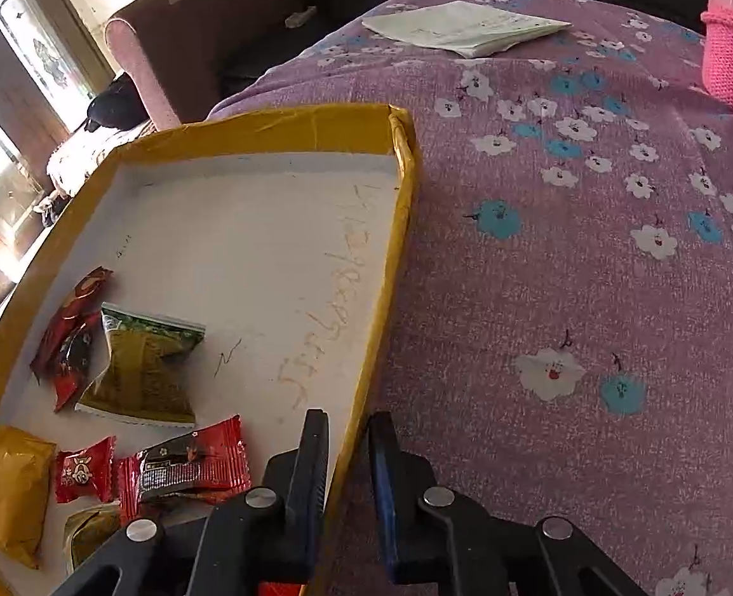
> Please report the distance between the lens and the surface at (x=51, y=288). Use cm.
About 20.2 centimeters.
> Please report the distance between the lens and the surface at (x=101, y=179). Use cm.
About 23.5 centimeters.
> Please report the distance between the lens and the surface at (x=416, y=437). Use cm.
About 13.7 centimeters.
> Please report the distance between the lens and the surface at (x=390, y=38). Use cm.
About 36.6 centimeters.
> Please report the distance between the lens and the surface at (x=324, y=453). Use cm.
About 9.7 centimeters.
> Please report the distance between the lens and the surface at (x=101, y=235). Use cm.
About 23.4 centimeters.
> For this image, determine the depth of the surface at (x=334, y=27). Use cm.
Around 121.1 centimeters.
